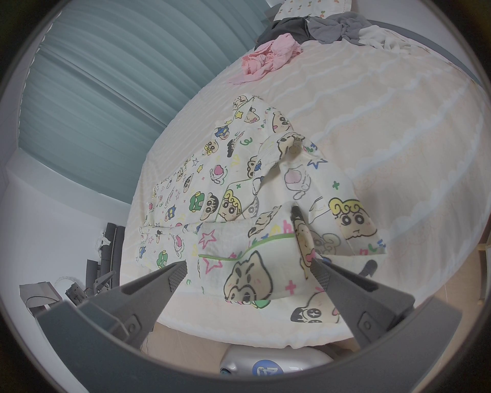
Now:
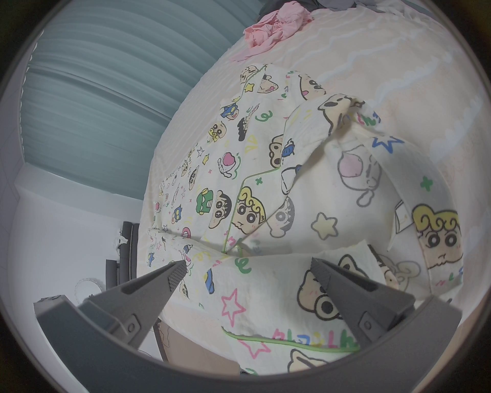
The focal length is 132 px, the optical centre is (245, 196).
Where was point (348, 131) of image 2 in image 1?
[298, 155]
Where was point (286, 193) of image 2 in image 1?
[255, 194]
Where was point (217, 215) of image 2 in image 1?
[207, 210]
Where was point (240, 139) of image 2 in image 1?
[228, 155]
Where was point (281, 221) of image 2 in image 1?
[252, 213]
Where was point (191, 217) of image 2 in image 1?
[184, 214]
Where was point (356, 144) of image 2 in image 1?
[299, 164]
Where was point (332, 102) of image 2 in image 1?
[284, 138]
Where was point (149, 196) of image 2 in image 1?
[140, 198]
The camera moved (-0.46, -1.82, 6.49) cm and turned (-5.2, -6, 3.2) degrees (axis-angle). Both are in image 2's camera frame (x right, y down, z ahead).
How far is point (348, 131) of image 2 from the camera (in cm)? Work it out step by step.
In image 1: (298, 155)
Lens distortion: too large to triangulate
Depth by eye ≈ 8.1 cm
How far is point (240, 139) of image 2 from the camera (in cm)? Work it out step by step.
In image 1: (228, 155)
Lens distortion: small
Corrected for the turn = (228, 155) rotated by (5.2, 6, -3.2) degrees = (239, 143)
Parallax in y = 143 - 139 = 4 px, too small to triangulate
Depth by eye ≈ 19.4 cm
